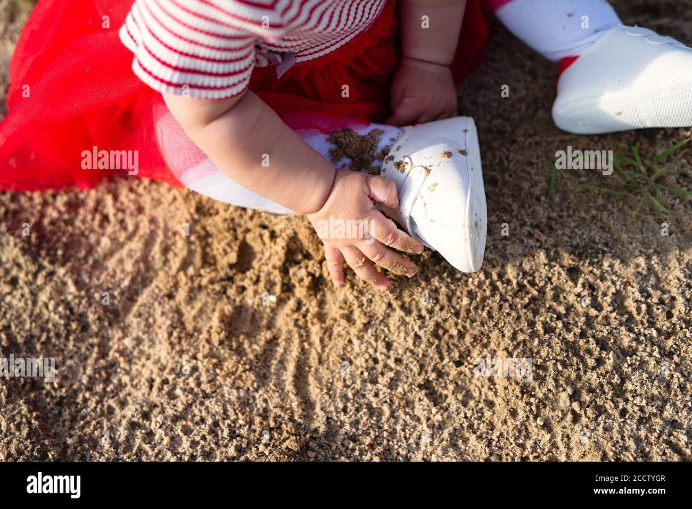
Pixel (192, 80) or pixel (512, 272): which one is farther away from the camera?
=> pixel (512, 272)
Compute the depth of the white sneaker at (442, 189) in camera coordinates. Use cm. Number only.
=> 53.8
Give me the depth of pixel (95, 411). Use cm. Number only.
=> 59.9
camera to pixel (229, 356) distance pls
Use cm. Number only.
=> 60.2
